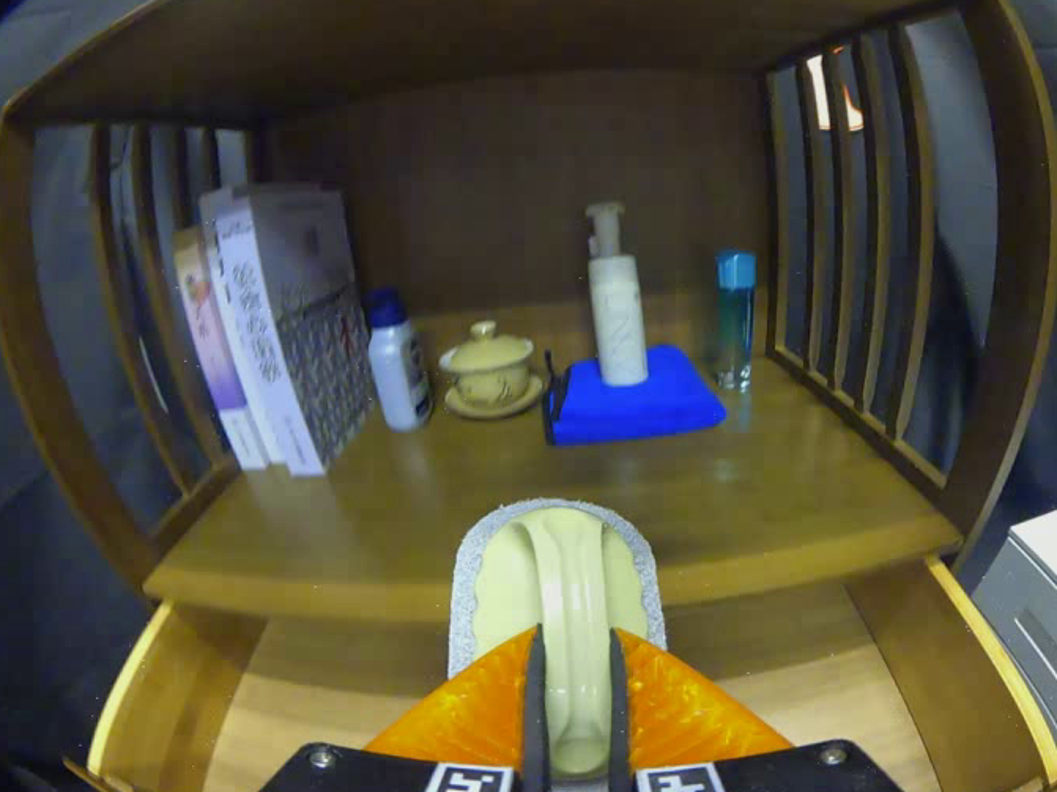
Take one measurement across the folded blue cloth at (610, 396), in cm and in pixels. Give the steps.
Real size ≈ 13.1 cm
Endpoints: (552, 403), (706, 385)
Size in the image = √((706 − 552)² + (403 − 385)²) = 155 px
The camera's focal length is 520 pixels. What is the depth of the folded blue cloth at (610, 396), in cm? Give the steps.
Depth = focal length × real size ÷ size in the image = 520 × 13.1 ÷ 155 = 43.9 cm
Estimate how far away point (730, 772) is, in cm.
6.0
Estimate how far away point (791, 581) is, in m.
0.24
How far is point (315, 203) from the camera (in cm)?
37.5
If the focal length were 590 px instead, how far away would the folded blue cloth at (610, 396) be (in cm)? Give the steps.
Depth = focal length × real size ÷ size in the image = 590 × 13.1 ÷ 155 = 49.9 cm
